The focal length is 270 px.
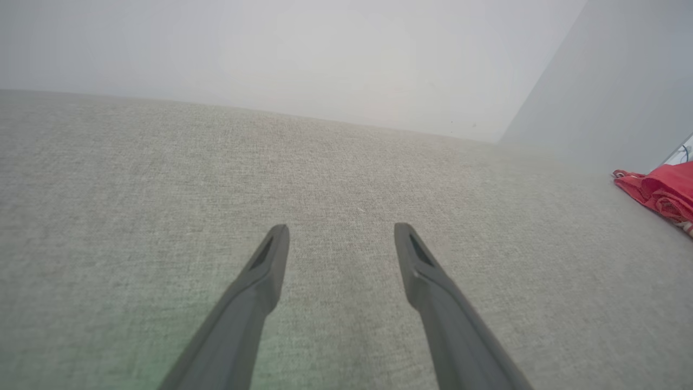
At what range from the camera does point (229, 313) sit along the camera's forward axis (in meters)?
0.065

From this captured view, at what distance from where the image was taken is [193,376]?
0.051 m
